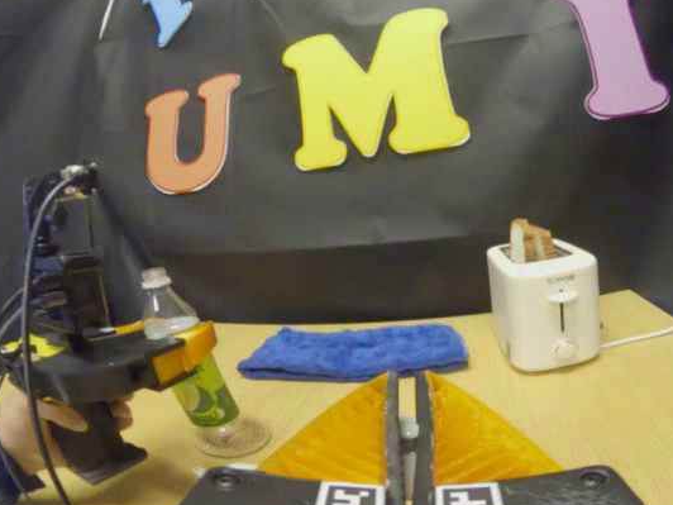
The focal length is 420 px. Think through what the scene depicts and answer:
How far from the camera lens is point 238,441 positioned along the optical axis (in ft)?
1.333

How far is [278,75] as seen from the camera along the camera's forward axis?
0.769m

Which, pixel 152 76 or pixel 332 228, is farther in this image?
pixel 152 76

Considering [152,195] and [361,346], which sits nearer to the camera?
[361,346]

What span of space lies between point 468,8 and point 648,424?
2.536ft

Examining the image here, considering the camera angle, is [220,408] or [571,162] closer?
[220,408]

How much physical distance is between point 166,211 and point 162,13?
700 millimetres

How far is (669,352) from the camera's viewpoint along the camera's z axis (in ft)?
1.182

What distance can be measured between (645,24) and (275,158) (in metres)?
0.743

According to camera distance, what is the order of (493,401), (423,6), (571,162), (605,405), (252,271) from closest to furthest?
(605,405) < (493,401) < (571,162) < (423,6) < (252,271)

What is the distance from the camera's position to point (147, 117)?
36.59 inches

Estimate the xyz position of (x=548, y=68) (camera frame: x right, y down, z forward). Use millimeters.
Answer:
(335, -331, 529)

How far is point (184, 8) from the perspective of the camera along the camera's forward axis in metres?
0.910

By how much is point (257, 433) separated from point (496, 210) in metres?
0.508

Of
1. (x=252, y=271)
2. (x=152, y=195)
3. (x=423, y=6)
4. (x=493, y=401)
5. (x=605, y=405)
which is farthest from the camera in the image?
(x=152, y=195)

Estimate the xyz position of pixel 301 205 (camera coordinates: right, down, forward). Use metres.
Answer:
(-0.066, -0.097, 0.758)

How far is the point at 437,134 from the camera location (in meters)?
0.640

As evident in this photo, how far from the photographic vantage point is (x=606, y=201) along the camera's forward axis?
54.0 cm

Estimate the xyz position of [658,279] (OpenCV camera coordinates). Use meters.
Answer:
(0.528, 0.074, 0.528)

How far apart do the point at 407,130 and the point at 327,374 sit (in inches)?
18.27

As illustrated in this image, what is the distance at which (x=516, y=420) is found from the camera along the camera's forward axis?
35.9 centimetres

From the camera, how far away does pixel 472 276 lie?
659 millimetres

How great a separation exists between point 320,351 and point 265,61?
0.666 metres
